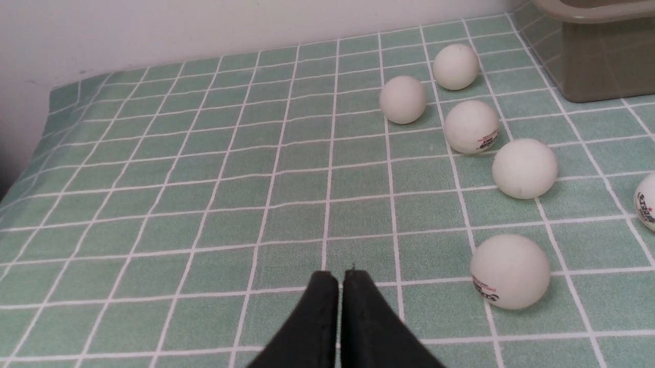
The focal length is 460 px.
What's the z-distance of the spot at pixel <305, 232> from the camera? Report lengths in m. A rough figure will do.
0.32 meters
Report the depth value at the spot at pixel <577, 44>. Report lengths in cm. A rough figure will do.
34 centimeters
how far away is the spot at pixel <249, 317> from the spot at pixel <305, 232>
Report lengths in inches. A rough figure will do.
3 inches
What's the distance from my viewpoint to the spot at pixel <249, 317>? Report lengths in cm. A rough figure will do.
27 centimeters
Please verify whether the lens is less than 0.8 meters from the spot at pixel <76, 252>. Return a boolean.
true
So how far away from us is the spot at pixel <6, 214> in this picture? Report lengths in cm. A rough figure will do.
37 centimeters
